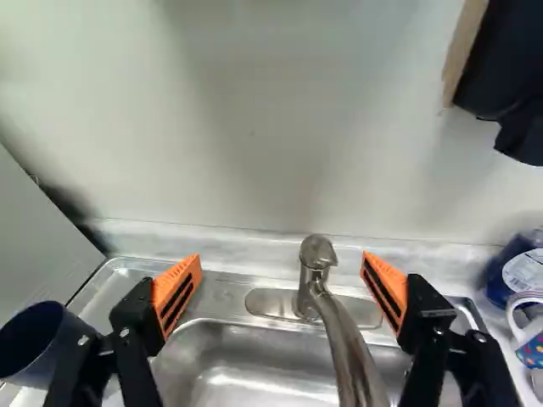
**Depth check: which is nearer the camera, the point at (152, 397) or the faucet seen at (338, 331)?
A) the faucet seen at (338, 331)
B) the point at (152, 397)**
B

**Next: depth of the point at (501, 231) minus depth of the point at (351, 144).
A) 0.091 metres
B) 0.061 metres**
B

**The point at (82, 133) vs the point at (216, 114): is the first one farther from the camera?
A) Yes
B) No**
A

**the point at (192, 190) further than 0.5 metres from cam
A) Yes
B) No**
B

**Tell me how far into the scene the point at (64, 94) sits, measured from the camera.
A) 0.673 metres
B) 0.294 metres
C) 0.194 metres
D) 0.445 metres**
B

